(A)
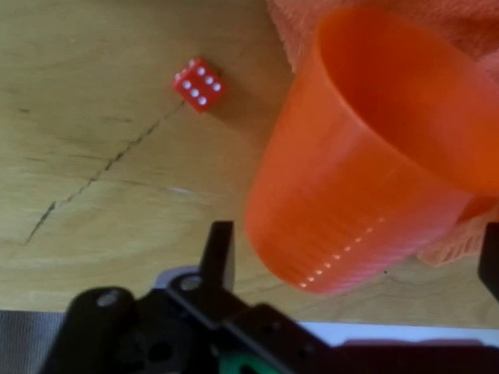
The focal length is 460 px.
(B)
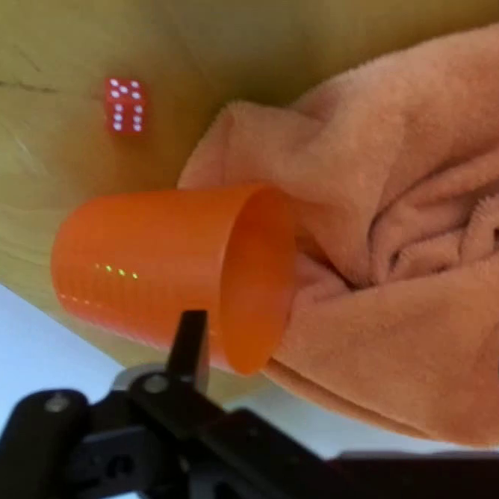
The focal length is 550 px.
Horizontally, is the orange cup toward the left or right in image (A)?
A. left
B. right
B
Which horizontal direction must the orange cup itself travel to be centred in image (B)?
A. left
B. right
B
